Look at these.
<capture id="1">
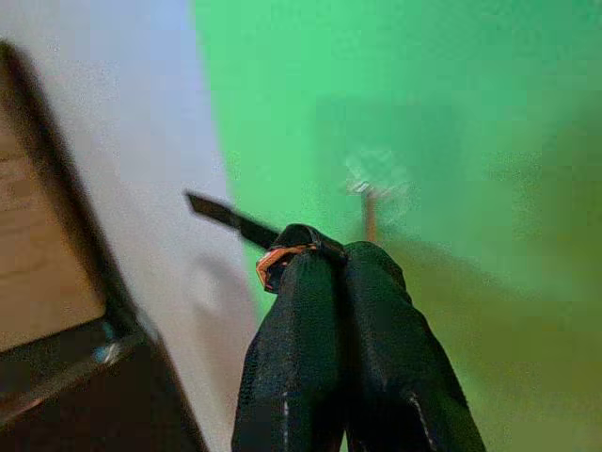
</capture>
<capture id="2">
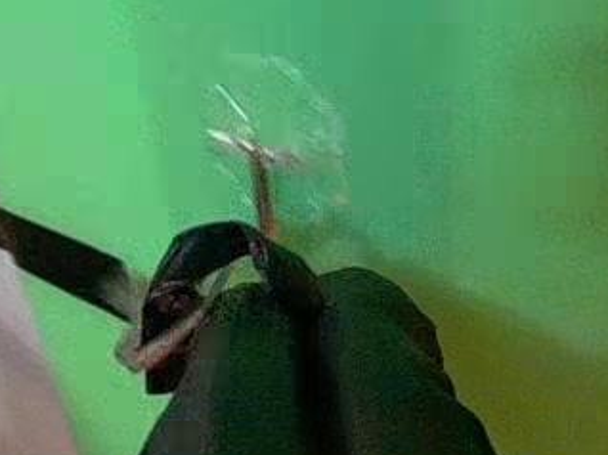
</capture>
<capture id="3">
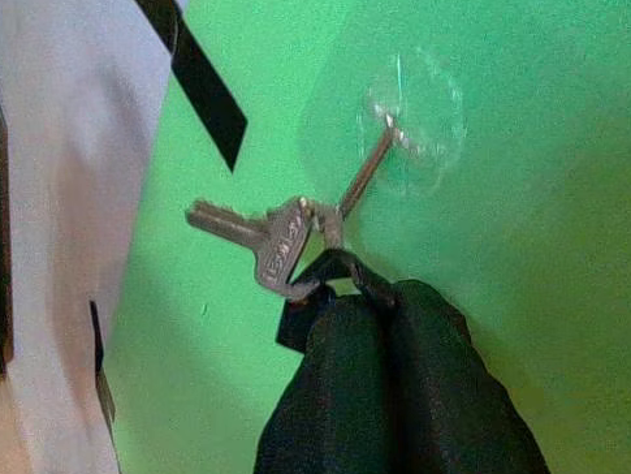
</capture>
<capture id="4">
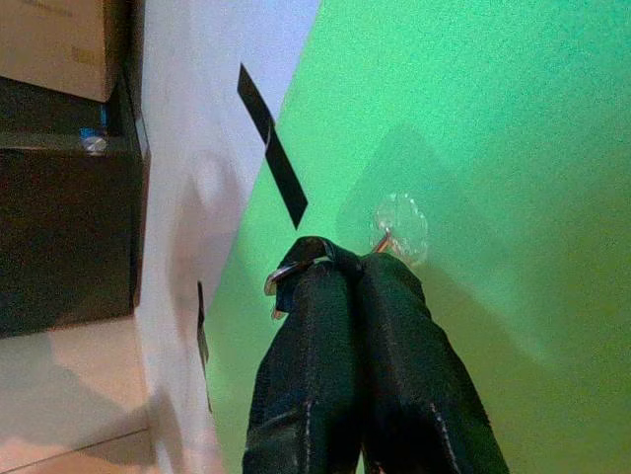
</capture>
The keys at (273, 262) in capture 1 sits 10.3 cm from the camera.
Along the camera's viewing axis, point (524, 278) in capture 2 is 9.7 cm out.
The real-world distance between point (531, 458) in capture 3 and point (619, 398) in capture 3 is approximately 2.2 cm.
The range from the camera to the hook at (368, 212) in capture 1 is 13.5 cm.
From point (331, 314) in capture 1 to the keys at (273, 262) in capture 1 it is 3.6 cm.
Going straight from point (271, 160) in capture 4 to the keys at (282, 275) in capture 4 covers 12.2 cm.
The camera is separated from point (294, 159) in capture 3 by 12.8 cm.
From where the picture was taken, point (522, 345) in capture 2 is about 10.2 cm away.
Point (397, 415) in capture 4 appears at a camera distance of 5.8 cm.
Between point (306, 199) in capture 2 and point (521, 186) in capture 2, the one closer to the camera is point (521, 186) in capture 2.
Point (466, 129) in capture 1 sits 9.9 cm from the camera.
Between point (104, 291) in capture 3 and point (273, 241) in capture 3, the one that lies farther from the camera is point (104, 291) in capture 3.
